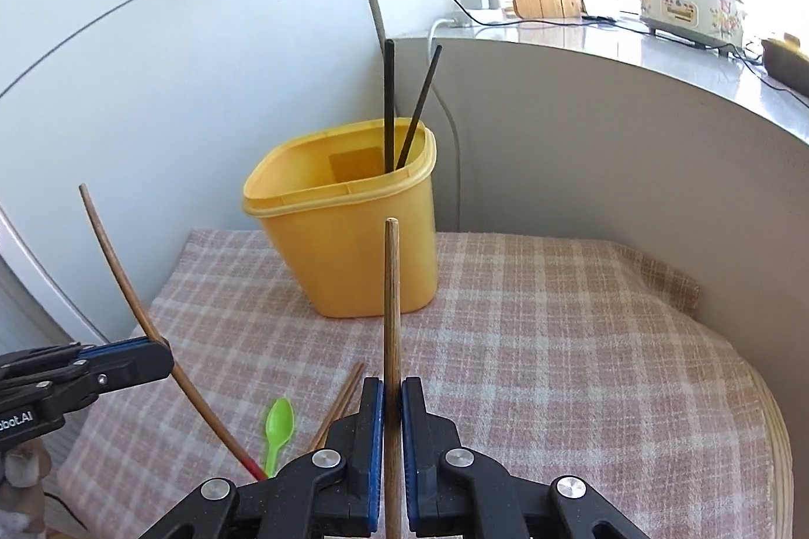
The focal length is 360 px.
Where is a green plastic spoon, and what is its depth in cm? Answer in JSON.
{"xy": [280, 419], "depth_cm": 24.3}
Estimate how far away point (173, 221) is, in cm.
42.4
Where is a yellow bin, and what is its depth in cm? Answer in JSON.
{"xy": [322, 198], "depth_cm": 20.3}
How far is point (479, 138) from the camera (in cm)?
40.7
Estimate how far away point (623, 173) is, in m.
0.268
